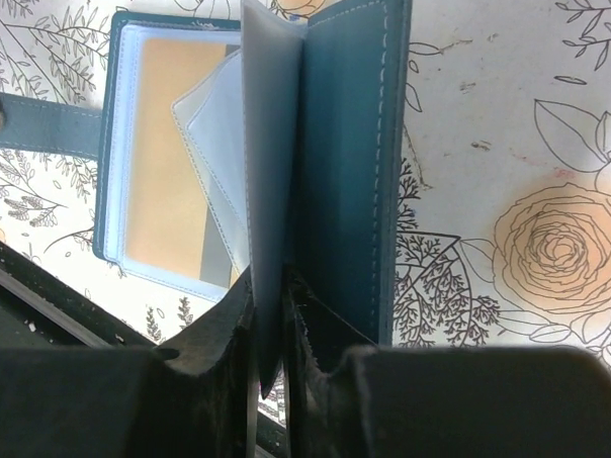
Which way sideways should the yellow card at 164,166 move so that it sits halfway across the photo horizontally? right
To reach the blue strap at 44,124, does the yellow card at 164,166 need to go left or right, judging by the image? left
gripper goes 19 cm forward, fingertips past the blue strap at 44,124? Yes.
